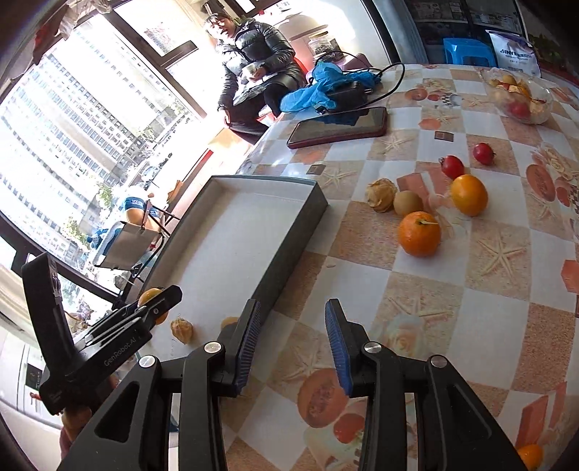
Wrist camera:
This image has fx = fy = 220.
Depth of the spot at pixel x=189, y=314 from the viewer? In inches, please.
9.9 in
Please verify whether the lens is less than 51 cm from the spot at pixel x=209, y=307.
Yes
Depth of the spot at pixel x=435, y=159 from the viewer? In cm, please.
19.1 cm
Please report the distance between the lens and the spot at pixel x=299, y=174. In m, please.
0.291 m
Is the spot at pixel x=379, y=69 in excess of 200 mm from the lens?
Yes
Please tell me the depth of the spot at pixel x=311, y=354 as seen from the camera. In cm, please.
16.6 cm
